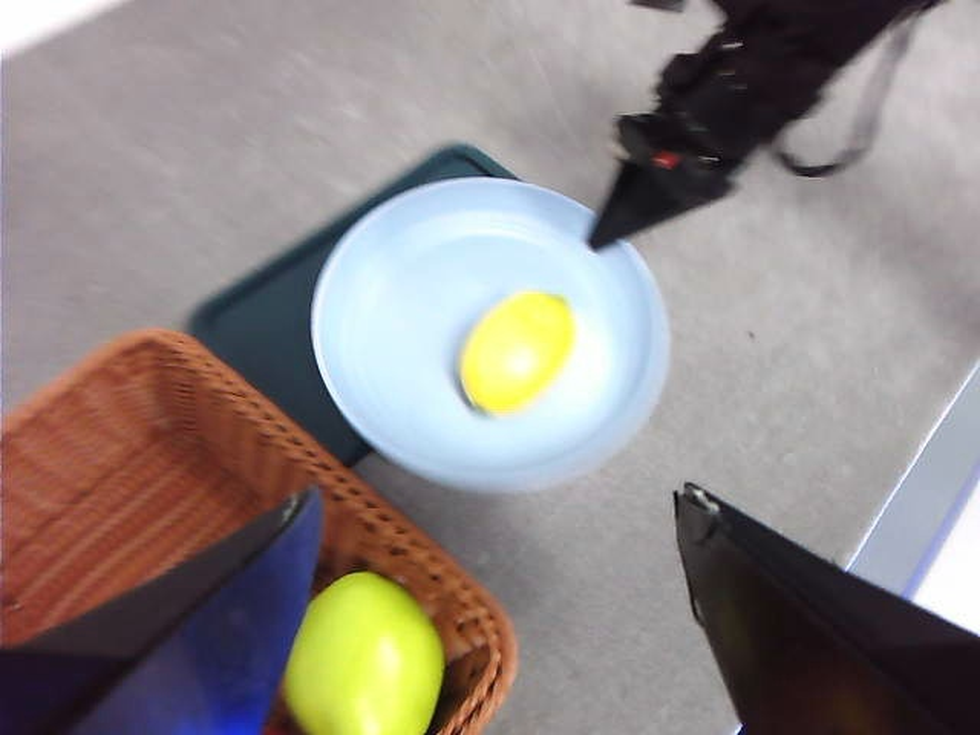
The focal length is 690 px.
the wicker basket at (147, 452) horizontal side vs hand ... Left
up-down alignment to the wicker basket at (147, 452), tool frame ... Down: 127 mm
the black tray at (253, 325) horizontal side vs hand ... Left
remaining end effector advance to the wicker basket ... 268 mm
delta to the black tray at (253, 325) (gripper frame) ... Left: 173 mm, down: 70 mm, forward: 351 mm
